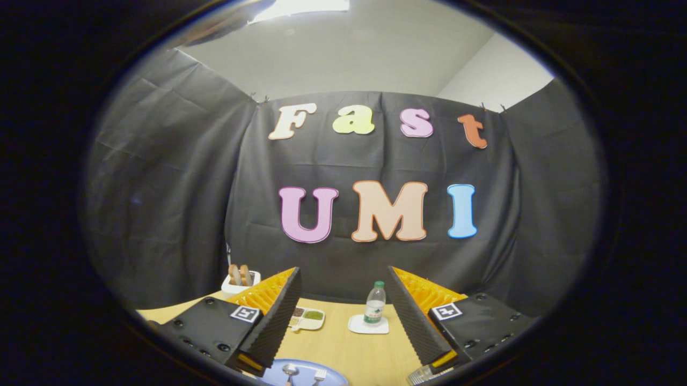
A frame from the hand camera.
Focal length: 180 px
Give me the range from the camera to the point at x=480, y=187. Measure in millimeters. The point at x=480, y=187 sits about 718 millimeters away.
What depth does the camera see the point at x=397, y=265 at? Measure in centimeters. Somewhere near 73.4 centimeters.
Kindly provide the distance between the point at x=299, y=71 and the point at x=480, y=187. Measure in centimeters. Roughly 231.1 centimeters.
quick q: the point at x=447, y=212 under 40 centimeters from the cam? Nope.
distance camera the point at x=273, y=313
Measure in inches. Estimated at 2.7 inches.
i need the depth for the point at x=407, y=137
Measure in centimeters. 83.6 centimeters from the camera.
